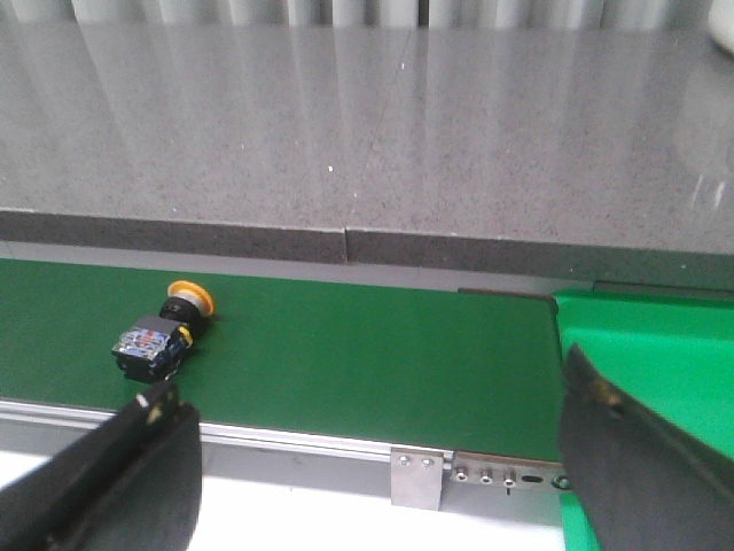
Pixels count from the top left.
**Question:** Would a move to the left bring the gripper in line with the green conveyor belt near (x=406, y=366)? Yes or no?
**Answer:** no

